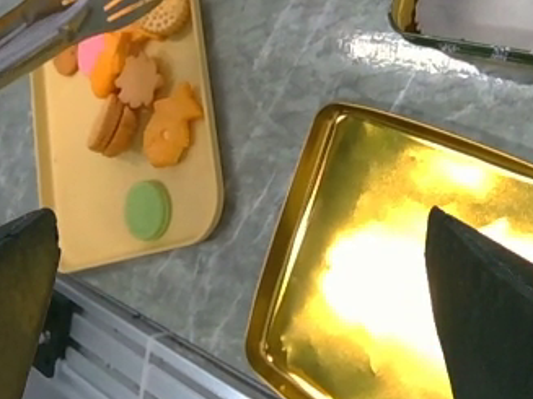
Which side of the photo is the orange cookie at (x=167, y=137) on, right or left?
left
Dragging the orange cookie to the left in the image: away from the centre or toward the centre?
away from the centre
